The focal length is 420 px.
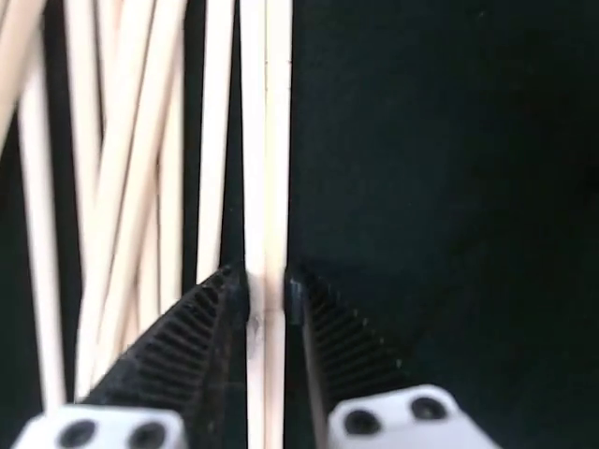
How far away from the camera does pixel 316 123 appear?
111mm

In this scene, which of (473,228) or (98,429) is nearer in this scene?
(98,429)

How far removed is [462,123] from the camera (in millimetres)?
110

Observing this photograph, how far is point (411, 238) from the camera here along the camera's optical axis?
123 mm

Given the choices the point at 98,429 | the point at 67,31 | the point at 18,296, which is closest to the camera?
the point at 98,429

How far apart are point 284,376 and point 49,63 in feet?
0.373

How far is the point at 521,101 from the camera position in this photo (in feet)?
0.356

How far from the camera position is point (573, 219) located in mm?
121

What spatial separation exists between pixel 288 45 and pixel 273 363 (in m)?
0.093

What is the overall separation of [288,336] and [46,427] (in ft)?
0.237

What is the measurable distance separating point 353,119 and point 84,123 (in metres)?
0.072

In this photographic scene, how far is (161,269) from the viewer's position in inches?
5.08

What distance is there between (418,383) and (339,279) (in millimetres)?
45

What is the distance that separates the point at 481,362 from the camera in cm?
14.0

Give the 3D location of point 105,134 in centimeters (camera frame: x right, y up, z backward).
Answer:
(-5.1, 2.3, -11.6)

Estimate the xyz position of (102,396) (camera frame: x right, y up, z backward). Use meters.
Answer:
(-0.037, -0.034, -0.082)

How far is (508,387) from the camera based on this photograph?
144mm

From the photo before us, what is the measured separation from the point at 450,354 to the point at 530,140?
0.232 feet

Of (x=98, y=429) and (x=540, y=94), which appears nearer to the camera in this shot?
(x=98, y=429)

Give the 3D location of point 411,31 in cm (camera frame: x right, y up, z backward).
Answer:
(2.8, 4.4, -10.1)

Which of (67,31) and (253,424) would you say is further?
(253,424)

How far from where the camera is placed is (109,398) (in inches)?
3.21

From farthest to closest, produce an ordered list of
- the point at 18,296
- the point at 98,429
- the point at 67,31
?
the point at 18,296, the point at 67,31, the point at 98,429
